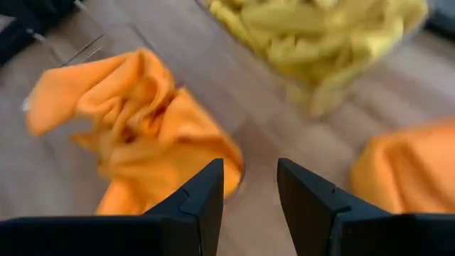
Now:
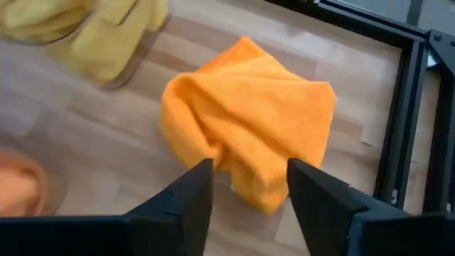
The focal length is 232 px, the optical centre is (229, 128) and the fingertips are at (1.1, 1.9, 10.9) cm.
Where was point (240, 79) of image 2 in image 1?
out of view
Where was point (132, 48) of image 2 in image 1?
[345, 93]
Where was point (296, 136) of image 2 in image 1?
out of view
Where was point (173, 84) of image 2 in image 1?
[388, 147]
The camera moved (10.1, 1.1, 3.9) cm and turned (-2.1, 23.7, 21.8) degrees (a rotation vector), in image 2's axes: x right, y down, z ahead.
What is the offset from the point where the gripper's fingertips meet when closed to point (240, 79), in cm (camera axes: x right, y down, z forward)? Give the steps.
Match in image 1: out of view, so can't triangulate
Estimated depth ≈ 23.3 cm
Right of the camera = (x − centre x) × depth / focal length = (240 − 229) × 23.3 / 232 = 1.1 cm
Down from the camera = (y − centre y) × depth / focal length = (79 − 128) × 23.3 / 232 = -4.9 cm
Offset = (right, down, depth) − fingertips = (1.1, -4.9, 23.3) − (1.1, 1.9, 10.9) = (0.0, -6.8, 12.4) cm
If I closed now, would that point be between the fingertips? no
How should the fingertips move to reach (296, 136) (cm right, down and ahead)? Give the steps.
Match in image 1: out of view, so can't triangulate
Estimated depth ≈ 22.4 cm
Right of the camera = (x − centre x) × depth / focal length = (296 − 229) × 22.4 / 232 = 6.5 cm
Down from the camera = (y − centre y) × depth / focal length = (136 − 128) × 22.4 / 232 = 0.8 cm
Offset = (right, down, depth) − fingertips = (6.5, 0.8, 22.4) − (1.1, 1.9, 10.9) = (5.4, -1.1, 11.5) cm
If I closed now, would that point be between the fingertips? no
